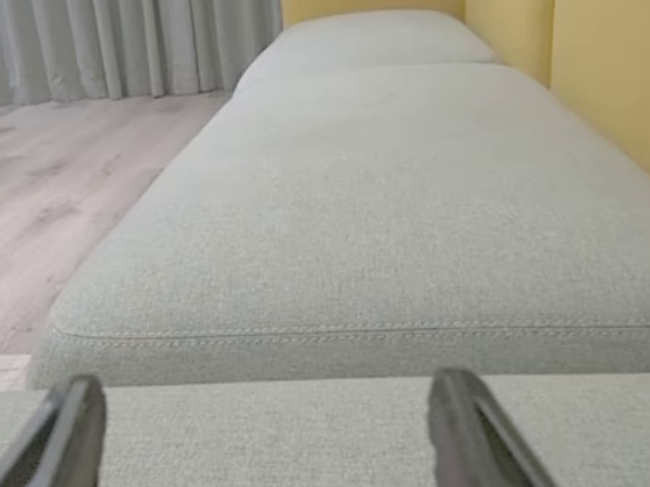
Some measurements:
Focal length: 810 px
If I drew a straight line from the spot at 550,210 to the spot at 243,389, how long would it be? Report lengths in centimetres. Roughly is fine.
36 centimetres
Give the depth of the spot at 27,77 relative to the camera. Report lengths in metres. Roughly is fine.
3.70 metres
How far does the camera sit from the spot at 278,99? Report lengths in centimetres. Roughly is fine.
124 centimetres
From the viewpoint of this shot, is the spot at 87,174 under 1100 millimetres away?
No
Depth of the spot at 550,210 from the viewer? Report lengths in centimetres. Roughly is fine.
69 centimetres
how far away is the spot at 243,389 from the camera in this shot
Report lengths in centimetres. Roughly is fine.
43 centimetres
